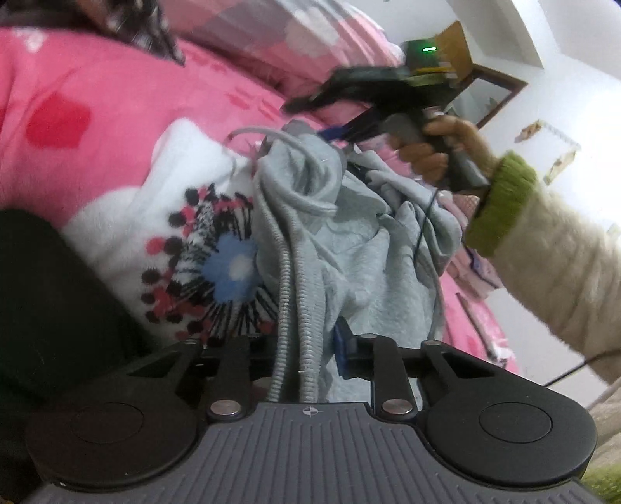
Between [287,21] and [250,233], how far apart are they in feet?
1.810

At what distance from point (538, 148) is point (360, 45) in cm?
179.9

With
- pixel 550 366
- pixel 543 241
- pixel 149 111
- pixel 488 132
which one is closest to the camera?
pixel 149 111

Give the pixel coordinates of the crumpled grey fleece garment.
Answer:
[341,232]

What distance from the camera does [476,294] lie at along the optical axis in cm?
77.9

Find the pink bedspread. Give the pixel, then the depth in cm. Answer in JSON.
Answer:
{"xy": [116, 116], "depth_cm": 14.5}

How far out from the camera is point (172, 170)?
0.522 ft

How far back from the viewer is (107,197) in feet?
0.414

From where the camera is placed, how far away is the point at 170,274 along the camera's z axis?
0.150 meters

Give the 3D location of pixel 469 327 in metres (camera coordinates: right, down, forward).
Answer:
(0.283, 0.128, 0.456)

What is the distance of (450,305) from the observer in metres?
0.458

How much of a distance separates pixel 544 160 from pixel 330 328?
218.2cm

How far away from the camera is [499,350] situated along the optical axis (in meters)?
0.528

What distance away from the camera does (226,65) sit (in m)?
0.516

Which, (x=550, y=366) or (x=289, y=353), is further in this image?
(x=550, y=366)

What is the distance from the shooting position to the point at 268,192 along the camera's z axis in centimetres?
15.3

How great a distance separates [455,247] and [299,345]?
0.416m

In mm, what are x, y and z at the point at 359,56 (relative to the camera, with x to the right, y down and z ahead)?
(113, -478, 573)

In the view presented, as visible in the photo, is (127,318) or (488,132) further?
(488,132)
